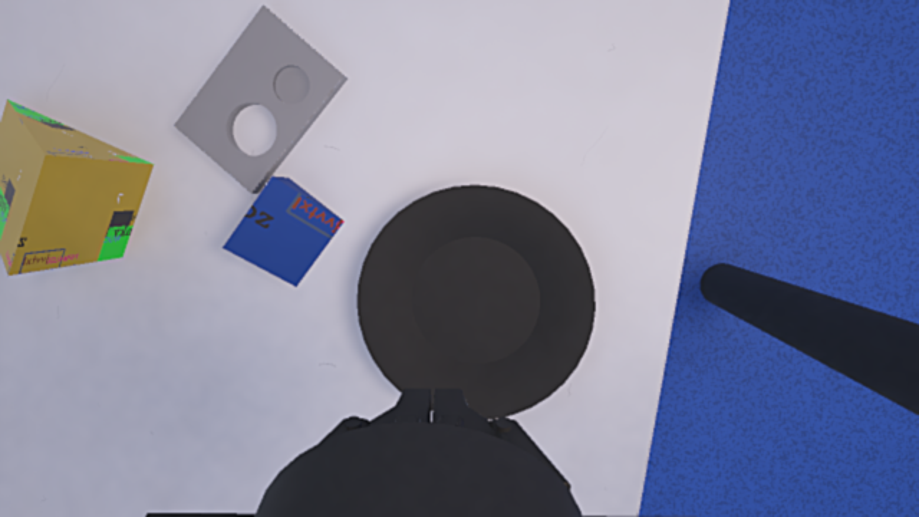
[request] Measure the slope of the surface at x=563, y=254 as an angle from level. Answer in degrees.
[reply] 22
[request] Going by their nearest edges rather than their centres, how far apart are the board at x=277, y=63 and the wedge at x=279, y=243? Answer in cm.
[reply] 0.9
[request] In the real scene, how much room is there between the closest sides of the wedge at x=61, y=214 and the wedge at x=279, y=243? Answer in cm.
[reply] 7.3
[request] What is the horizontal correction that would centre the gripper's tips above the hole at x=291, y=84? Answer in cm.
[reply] 17.1
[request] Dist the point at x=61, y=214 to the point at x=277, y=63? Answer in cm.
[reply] 14.7
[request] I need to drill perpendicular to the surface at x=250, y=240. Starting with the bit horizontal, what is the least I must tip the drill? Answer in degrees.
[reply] 62
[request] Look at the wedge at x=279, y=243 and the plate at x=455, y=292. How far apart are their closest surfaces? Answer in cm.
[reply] 3.0
